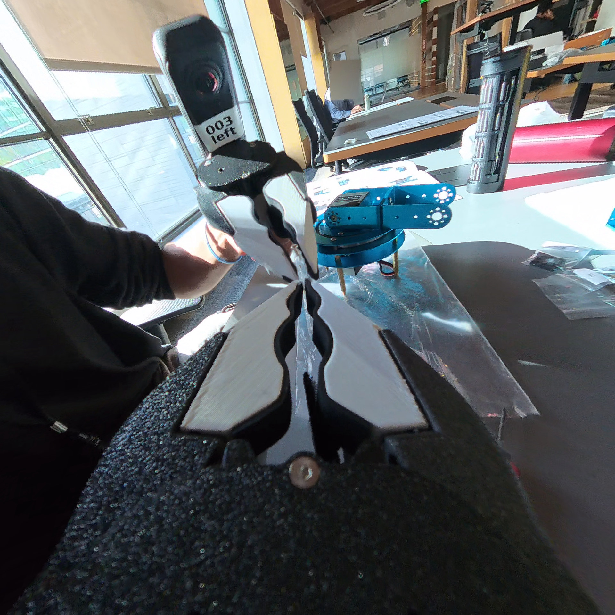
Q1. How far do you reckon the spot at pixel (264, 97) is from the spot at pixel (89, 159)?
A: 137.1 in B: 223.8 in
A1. A

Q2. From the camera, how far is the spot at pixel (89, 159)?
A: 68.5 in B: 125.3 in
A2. A

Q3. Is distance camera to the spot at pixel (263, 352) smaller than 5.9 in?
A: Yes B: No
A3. A

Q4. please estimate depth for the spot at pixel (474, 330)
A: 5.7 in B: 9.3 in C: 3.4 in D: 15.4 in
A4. B

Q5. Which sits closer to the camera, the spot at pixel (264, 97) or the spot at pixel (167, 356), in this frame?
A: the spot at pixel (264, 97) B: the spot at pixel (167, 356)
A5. B

